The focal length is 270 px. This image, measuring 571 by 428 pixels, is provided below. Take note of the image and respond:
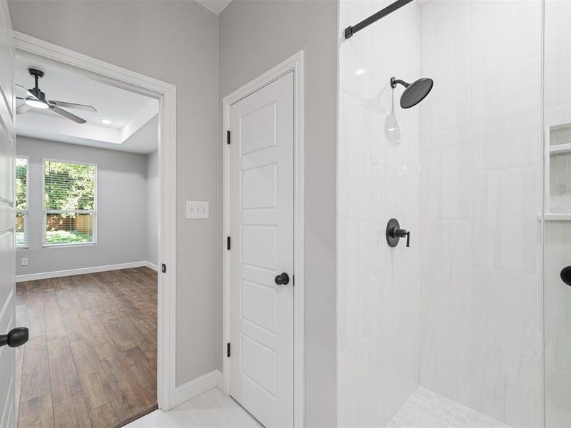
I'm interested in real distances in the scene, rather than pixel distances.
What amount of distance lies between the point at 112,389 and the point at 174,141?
1.90 metres

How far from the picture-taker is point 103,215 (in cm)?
580

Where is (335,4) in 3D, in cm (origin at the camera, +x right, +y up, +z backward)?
(23, 99, -126)

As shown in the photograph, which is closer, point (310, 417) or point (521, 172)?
point (310, 417)

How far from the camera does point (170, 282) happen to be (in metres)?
1.75

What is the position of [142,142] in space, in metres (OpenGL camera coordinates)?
(-2.92, 1.46, -5.28)

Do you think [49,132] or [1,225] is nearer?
[1,225]

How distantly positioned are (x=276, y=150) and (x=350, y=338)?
1083 mm

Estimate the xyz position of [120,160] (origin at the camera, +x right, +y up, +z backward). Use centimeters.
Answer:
(-389, 126, -608)

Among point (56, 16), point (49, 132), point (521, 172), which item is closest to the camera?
point (56, 16)

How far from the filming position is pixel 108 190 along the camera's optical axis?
5.90 m

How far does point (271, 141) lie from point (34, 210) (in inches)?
229

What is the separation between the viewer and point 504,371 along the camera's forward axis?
1.67m

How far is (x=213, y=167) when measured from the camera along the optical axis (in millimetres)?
2004

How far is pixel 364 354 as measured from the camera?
1439 mm

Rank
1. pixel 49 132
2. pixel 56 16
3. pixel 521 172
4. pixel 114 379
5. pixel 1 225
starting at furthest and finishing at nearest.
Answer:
pixel 49 132 > pixel 114 379 > pixel 521 172 > pixel 56 16 > pixel 1 225

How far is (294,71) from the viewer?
1457 millimetres

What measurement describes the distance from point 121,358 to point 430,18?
12.4 feet

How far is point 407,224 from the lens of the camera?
187 cm

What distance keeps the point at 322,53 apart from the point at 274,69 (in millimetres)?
349

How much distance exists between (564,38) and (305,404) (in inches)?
67.2

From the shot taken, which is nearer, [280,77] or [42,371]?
[280,77]

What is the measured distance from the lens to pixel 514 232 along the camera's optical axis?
1.64m
